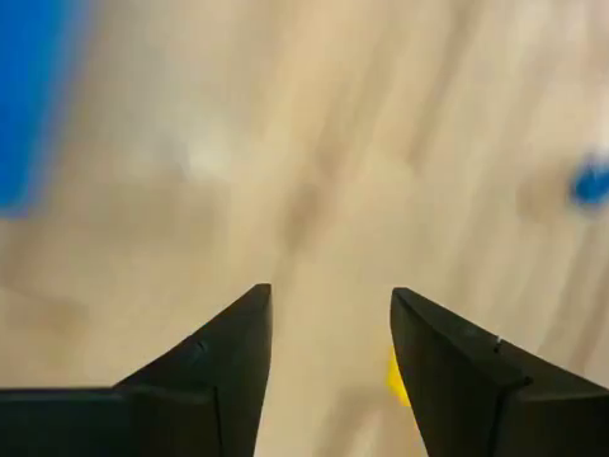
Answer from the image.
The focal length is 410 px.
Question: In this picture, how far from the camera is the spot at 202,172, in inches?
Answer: 7.0 in.

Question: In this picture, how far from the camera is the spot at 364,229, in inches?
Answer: 8.7 in.

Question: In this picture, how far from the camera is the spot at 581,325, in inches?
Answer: 12.6 in.

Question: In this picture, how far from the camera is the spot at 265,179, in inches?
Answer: 7.6 in.

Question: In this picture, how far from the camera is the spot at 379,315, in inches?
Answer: 9.1 in.

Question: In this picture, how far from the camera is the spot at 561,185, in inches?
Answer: 11.5 in.

